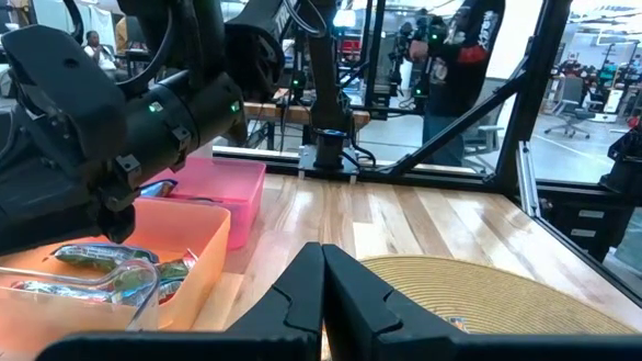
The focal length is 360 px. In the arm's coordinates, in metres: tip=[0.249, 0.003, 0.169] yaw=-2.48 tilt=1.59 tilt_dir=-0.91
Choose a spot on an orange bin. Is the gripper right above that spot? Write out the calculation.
Orange bin: at (195, 233)
Going straight down, the gripper lands: below the image
Gap right in the image ≈ -0.124 m
Gap up in the image ≈ 0.301 m
Image right, in the arm's axes = (cos(yaw), sin(yaw)) = (cos(-2.48), sin(-2.48)) = (-0.789, -0.614)
Image up, in the arm's axes = (-sin(yaw), cos(yaw)) = (0.614, -0.789)
Move = gap right × image right + gap up × image up = -0.124 × (-0.789, -0.614) + 0.301 × (0.614, -0.789) = (0.283, -0.161) m
New position = tip + move = (0.249, 0.003) + (0.283, -0.161) = (0.532, -0.158) m
Length of the move = √(0.283² + (-0.161)²) = 0.326 m
Lined up (within 0.02 m)? 0.326 ≥ 0.02, so no
